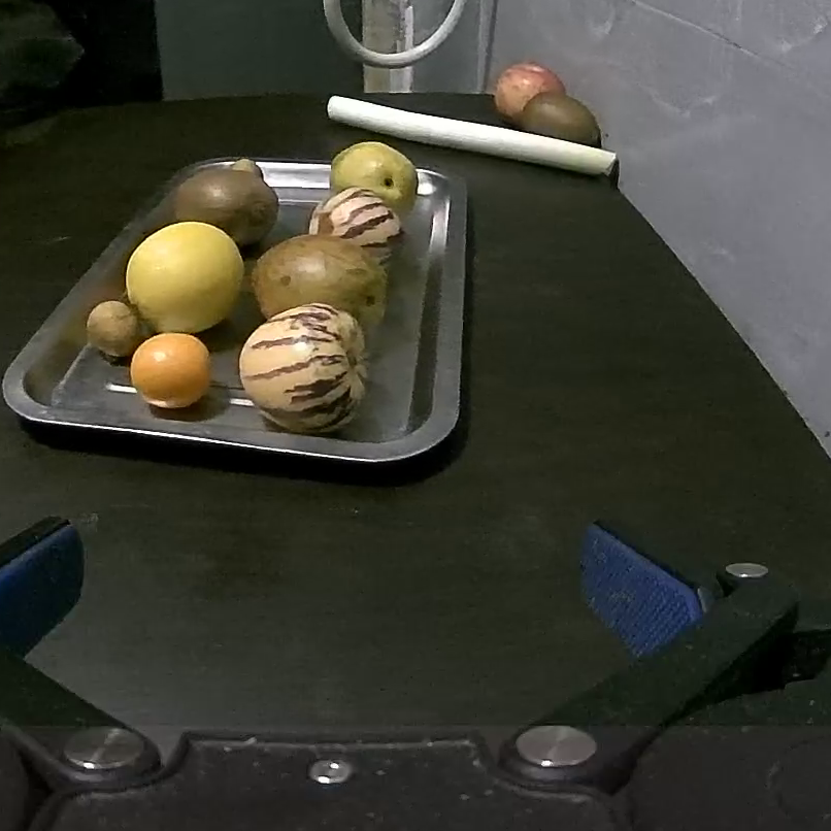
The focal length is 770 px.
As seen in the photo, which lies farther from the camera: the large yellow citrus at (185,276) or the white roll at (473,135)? The white roll
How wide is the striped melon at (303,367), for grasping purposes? 5.1 centimetres
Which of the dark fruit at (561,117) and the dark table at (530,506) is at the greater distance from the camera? The dark fruit
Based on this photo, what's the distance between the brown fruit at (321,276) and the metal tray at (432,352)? 6.3 centimetres
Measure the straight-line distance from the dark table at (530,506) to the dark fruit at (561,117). 38.6 centimetres
